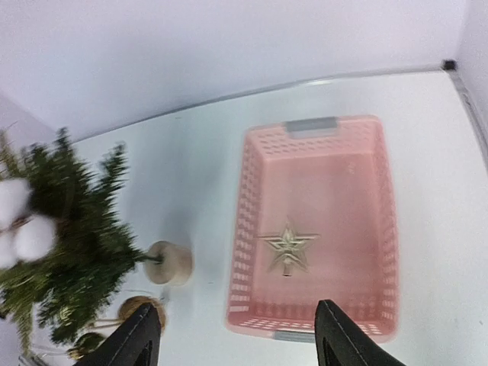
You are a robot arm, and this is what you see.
Input: Relative to the gripper, is the gold star at (288, 244) on the left?
Output: No.
Input: Where does the white fluffy ornament at (11, 213) sit, left or right, with respect to the gripper? Tell me briefly.
Output: I'm going with left.
Input: Does the TCP fall short of the white fluffy ornament at (11, 213) after 6 centimeters along its heading?
Output: Yes.
Input: How far away from the viewer does the gold star at (288, 244) sit (cm)? Tell me briefly.
Output: Around 38.9 centimeters.
